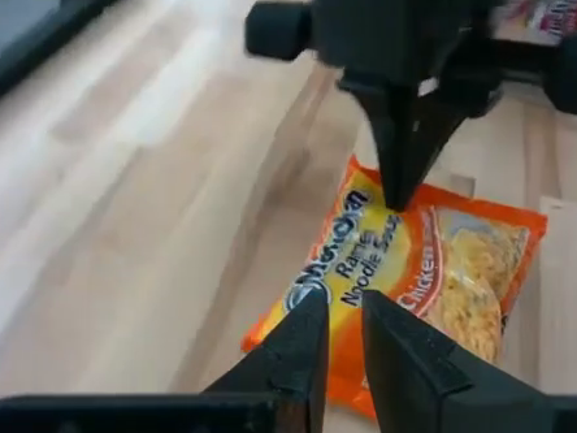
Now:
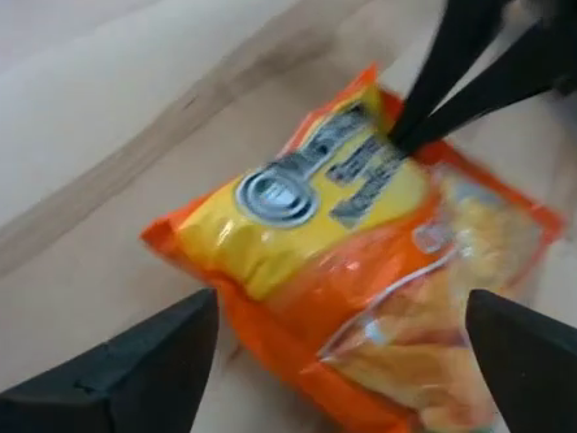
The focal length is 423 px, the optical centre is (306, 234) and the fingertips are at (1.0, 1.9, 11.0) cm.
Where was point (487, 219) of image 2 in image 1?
[477, 244]
